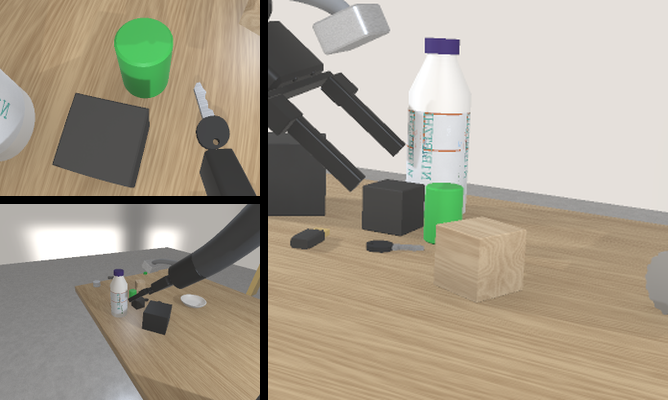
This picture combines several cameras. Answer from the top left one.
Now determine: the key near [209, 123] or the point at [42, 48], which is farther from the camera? the point at [42, 48]
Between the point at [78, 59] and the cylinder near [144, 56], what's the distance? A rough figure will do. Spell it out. three inches
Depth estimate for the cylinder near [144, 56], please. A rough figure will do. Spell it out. four inches
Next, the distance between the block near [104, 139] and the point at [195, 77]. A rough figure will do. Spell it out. three inches
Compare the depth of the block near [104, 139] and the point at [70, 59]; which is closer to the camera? the block near [104, 139]
